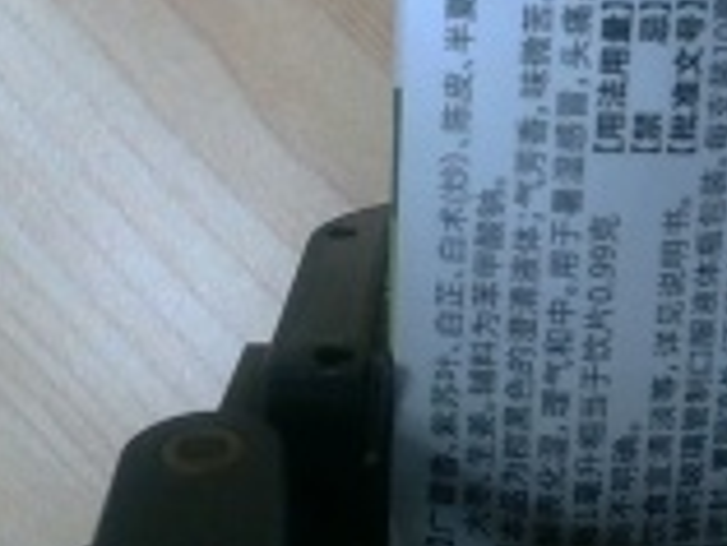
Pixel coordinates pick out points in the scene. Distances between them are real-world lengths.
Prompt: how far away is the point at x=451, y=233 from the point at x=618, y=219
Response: 12 millimeters

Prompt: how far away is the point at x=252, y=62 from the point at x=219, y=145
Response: 14 millimeters

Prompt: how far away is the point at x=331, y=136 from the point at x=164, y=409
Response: 55 millimeters

